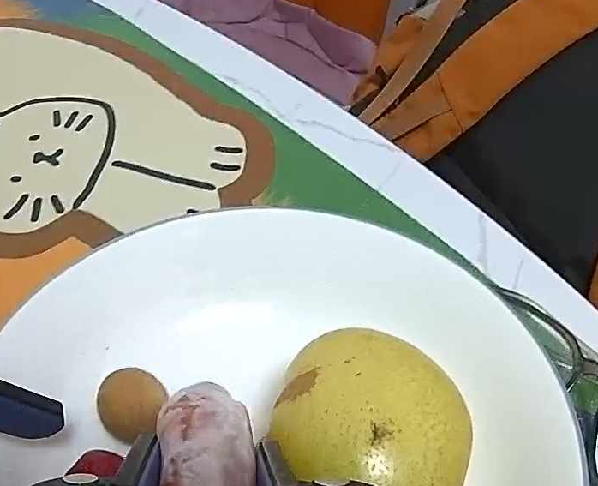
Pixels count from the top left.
How far from the camera would you say the point at (28, 450) is? Tell me briefly.
The depth is 199 mm.
Please verify whether the lens is less than 200 mm from the point at (28, 45). True or false?
false
Find the depth of the point at (74, 33). Tell me briefly.
Roughly 452 mm from the viewpoint.
i need the depth for the point at (50, 65)
Tell me briefly.
417 mm, roughly.
